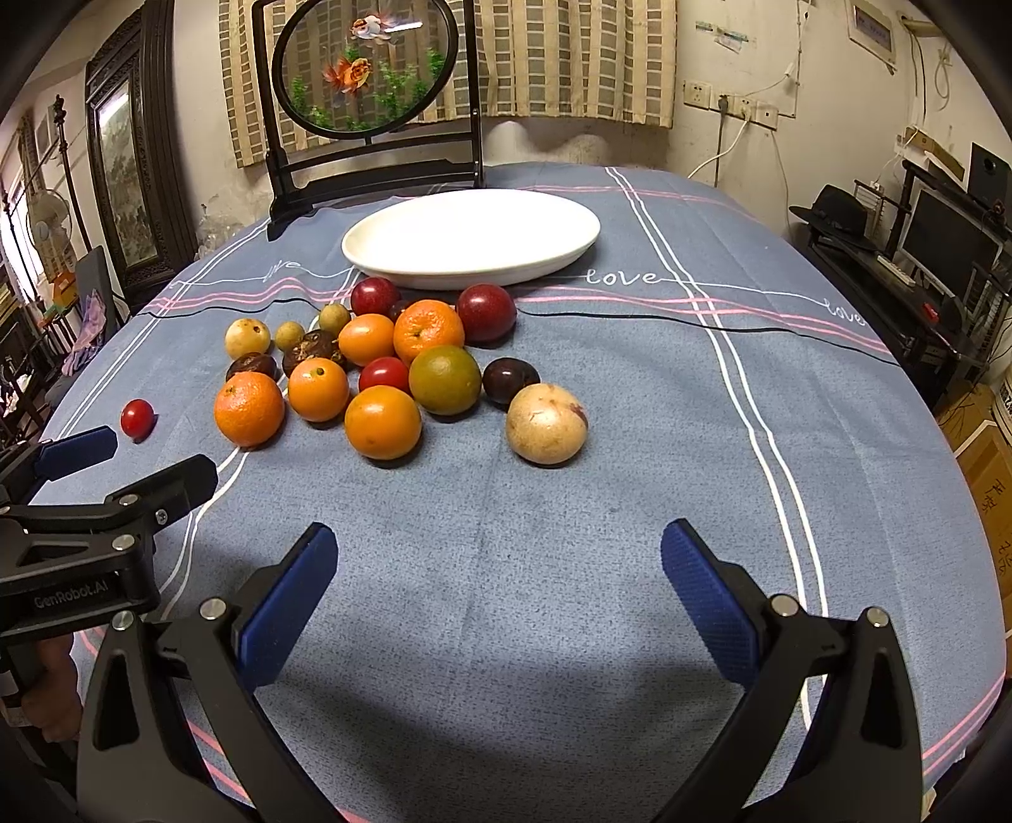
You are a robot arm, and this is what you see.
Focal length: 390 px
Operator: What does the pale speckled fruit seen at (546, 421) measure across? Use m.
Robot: 0.038 metres
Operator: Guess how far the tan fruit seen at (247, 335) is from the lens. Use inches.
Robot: 9.8 inches
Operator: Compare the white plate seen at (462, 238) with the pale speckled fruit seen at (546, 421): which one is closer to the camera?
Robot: the pale speckled fruit
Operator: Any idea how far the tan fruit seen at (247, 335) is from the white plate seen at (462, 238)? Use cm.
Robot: 24.1 centimetres
